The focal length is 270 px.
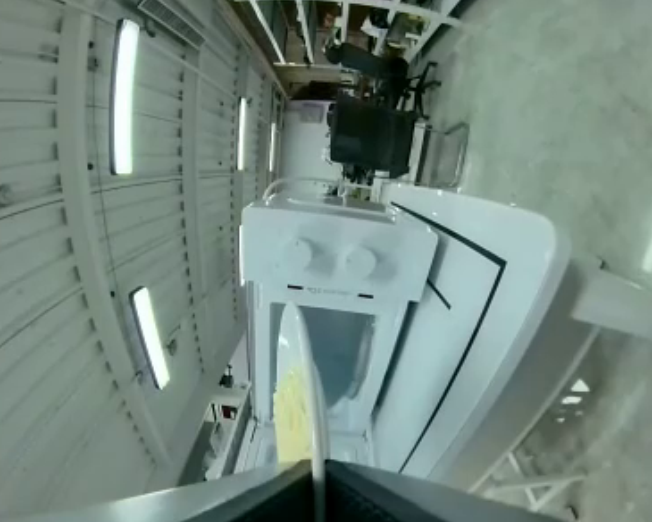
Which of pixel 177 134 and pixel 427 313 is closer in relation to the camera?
pixel 427 313

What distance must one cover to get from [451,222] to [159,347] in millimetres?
2996

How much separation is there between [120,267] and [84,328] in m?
0.731

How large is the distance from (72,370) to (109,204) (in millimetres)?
1525

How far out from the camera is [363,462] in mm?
426

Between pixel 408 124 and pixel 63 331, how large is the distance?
117.85 inches

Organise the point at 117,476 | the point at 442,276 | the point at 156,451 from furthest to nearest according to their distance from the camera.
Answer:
the point at 156,451, the point at 117,476, the point at 442,276

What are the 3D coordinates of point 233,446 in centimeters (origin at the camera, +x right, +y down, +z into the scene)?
(-125.3, 239.5, 291.6)

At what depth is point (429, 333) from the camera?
33.9cm

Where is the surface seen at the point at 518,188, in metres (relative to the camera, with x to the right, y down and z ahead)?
(0.948, -0.402, 1.231)

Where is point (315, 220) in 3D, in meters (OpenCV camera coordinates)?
(-0.012, -0.047, 0.319)

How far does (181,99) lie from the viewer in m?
3.143

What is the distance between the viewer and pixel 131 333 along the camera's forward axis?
2475 millimetres

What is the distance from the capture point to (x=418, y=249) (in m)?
0.332

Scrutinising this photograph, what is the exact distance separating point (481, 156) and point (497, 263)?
176.8cm

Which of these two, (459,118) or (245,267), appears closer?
(245,267)

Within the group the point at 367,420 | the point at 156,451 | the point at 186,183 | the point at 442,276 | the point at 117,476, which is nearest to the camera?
the point at 442,276

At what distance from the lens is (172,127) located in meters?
3.067

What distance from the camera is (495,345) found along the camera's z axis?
0.207 metres

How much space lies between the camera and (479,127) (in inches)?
65.32

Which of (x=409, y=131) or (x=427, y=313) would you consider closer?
(x=427, y=313)

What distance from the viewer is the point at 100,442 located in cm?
176.3

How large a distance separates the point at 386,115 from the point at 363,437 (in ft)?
6.373
